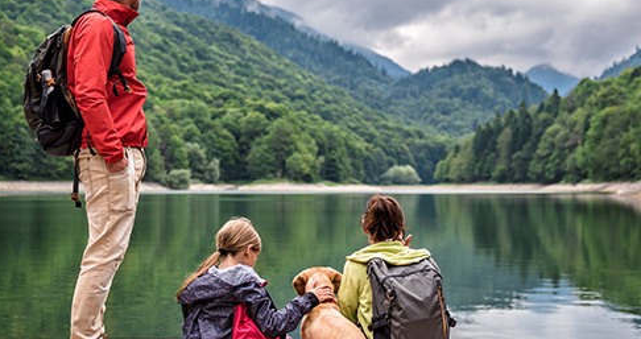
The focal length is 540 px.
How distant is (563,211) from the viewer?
35.8 meters

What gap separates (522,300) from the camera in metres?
11.5

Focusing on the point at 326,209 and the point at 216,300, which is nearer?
the point at 216,300

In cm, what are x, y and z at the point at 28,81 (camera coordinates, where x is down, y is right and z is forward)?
(-65, -217, 401)

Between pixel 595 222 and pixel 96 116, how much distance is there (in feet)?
92.4

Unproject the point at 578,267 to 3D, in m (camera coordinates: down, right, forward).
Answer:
(2.78, 7.33, 15.31)

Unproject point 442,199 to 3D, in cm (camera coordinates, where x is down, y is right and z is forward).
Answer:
(351, 1394, 6171)

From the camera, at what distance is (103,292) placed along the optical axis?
3999 millimetres

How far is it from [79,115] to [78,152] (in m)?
0.29

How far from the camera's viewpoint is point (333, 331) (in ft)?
11.6

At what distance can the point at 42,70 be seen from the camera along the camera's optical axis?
13.0 feet

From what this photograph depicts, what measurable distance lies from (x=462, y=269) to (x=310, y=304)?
40.0ft

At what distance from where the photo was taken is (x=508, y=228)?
2567 centimetres

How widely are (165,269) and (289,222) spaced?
14828mm

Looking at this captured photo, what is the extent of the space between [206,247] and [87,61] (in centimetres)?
1542

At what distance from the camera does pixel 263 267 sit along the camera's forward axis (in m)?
15.1

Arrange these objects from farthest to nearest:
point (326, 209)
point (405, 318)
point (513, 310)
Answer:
1. point (326, 209)
2. point (513, 310)
3. point (405, 318)

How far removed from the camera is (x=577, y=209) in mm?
38073

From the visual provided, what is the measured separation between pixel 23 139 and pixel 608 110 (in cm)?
8233

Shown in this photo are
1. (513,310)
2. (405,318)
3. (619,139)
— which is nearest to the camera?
(405,318)

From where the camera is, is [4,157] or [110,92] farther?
[4,157]

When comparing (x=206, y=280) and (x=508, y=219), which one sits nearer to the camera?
(x=206, y=280)

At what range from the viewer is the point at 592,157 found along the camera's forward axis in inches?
2972
